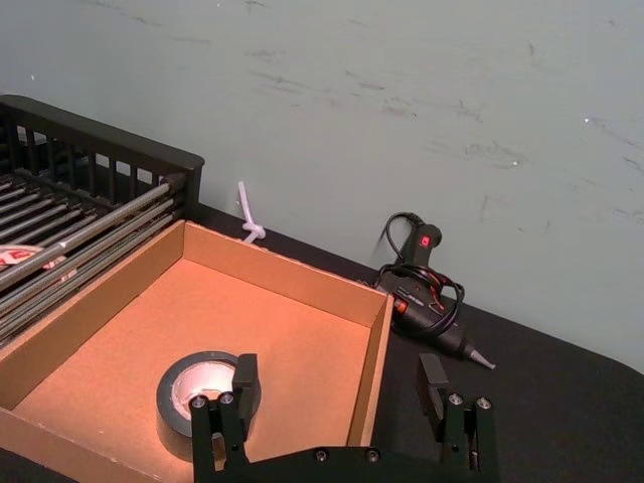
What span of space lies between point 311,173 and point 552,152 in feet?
0.740

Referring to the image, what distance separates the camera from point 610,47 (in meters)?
0.303

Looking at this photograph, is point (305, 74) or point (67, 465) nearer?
point (67, 465)

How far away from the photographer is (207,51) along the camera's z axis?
0.392m

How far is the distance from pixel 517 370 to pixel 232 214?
337 millimetres

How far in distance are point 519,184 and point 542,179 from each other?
19mm

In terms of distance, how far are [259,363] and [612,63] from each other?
355 mm

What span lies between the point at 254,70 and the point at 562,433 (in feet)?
1.355

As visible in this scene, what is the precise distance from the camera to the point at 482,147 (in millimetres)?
359

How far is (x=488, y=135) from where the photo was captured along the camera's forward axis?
1.158ft

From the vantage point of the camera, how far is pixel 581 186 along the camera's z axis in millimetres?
350

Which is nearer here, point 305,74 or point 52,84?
point 305,74

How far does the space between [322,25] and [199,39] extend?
0.420 ft

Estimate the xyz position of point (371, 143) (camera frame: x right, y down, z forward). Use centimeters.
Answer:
(4.6, -10.1, 38.5)

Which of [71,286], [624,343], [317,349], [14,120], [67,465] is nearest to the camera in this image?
[67,465]

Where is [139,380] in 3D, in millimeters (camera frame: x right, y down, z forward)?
(-119, 86, 254)

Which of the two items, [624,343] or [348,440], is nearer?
[348,440]

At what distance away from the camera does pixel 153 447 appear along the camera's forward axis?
221 mm

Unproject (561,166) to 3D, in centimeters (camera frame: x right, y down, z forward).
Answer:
(21.0, -7.2, 34.7)

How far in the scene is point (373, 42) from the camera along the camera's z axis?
34.6 centimetres

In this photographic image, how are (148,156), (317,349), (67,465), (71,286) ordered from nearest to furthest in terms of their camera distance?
(67,465)
(71,286)
(317,349)
(148,156)

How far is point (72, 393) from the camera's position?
0.236 m

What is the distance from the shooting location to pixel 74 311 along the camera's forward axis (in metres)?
0.247
